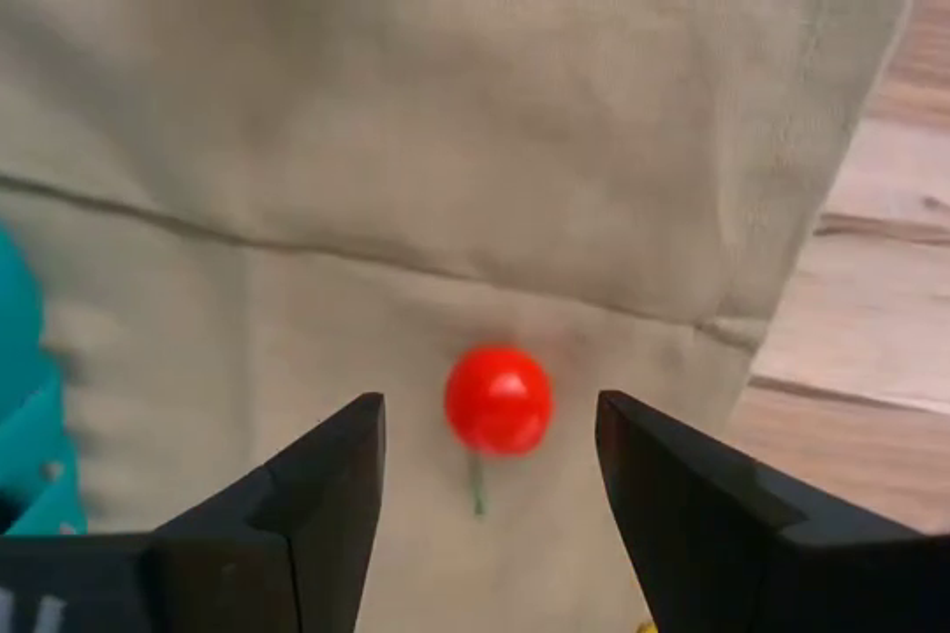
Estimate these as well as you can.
With respect to the fingers, the tan cloth near <396, 159> is located on the left.
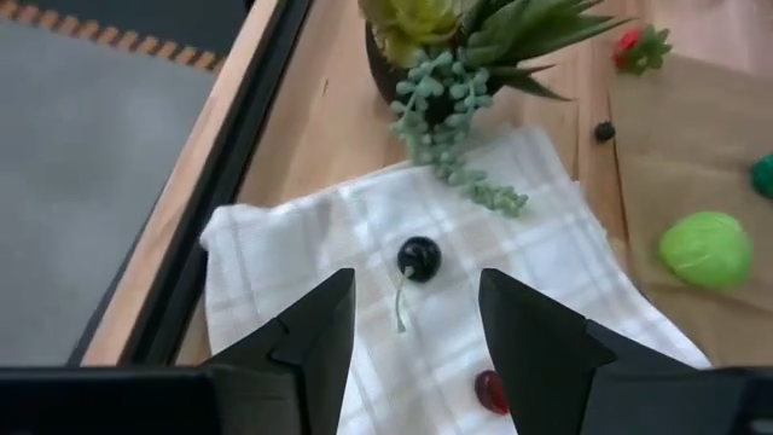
With respect to the fingers, the red cherry near <489, 389> is located on the right.
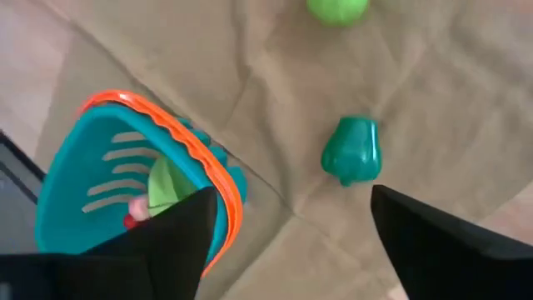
With respect to the fingers, the pepper is located on the right.
